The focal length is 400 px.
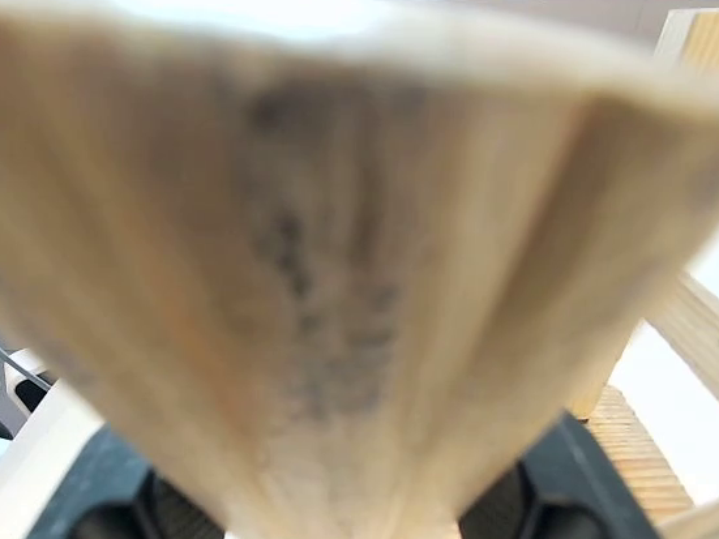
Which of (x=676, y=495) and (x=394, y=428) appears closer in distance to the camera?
(x=394, y=428)

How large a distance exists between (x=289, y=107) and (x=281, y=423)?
0.042 metres

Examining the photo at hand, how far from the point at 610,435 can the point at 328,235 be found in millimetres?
267

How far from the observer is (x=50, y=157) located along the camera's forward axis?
4.4cm

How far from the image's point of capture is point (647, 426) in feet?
0.796

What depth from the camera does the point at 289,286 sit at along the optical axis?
49 millimetres

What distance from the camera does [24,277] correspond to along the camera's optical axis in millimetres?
48

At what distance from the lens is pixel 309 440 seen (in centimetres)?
5.8

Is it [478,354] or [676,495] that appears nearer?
[478,354]

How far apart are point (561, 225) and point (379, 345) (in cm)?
2.7

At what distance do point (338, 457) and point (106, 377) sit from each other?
3.5 cm

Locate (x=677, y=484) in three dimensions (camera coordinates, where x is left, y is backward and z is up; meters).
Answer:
(-0.178, -0.217, -0.120)

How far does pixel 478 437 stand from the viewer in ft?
0.198

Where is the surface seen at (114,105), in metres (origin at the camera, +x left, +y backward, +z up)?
(0.026, -0.043, 0.017)

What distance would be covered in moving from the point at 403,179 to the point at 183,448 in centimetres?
5.1

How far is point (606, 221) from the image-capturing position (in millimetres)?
48

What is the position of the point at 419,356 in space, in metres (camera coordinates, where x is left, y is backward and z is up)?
(-0.008, -0.053, -0.012)

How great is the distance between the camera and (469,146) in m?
0.044

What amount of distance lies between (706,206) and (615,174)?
13mm

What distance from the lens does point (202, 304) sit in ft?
0.165
